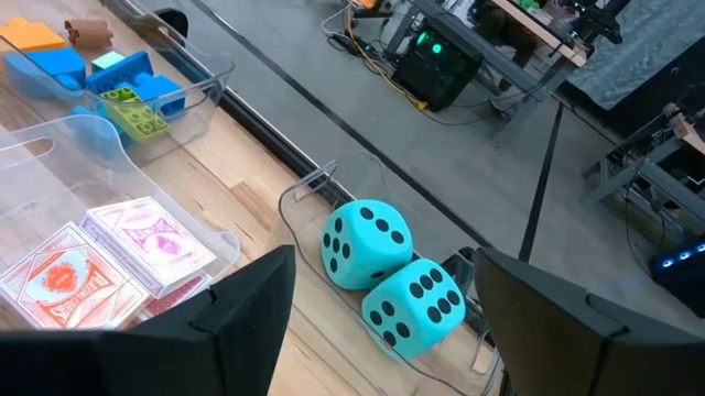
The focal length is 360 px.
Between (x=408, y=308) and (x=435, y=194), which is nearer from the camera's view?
(x=408, y=308)

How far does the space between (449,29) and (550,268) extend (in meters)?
1.793

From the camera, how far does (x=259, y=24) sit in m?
2.517

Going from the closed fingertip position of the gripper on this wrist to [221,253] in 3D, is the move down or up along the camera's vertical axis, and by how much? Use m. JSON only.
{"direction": "down", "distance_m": 0.035}

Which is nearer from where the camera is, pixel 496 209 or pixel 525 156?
pixel 496 209

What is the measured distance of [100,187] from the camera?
14.51 inches

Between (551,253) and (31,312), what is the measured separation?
103.07 inches

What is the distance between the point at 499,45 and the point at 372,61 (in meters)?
1.002

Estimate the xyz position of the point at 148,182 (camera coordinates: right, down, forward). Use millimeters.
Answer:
(-214, -18, 375)

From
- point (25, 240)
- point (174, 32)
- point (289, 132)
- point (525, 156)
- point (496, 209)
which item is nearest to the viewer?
point (25, 240)

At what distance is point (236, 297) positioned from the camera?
0.071m

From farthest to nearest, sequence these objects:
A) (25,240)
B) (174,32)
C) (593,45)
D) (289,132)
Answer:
(593,45) > (289,132) > (174,32) > (25,240)

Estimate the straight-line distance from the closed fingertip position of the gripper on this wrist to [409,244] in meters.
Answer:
0.300

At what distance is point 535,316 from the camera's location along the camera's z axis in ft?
0.250

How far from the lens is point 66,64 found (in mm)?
402

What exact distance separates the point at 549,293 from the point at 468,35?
2.931m

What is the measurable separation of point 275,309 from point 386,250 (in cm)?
30.0

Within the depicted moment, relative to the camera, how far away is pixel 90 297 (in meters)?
0.276

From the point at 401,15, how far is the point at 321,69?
4.904ft

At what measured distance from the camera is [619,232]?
3017 millimetres

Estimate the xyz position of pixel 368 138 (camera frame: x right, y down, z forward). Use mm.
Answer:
(102, -379, 2231)

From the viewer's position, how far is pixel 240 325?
68 millimetres

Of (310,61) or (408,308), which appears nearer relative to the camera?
(408,308)

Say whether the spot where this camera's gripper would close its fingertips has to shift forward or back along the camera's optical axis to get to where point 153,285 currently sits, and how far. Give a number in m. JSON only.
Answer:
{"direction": "forward", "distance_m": 0.174}

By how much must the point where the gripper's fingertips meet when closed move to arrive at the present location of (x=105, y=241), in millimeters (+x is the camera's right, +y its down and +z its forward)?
(-210, 16, 178)

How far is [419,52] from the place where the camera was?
272.9 centimetres

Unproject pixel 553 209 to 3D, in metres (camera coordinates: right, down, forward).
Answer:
(1.550, 0.081, 2.746)
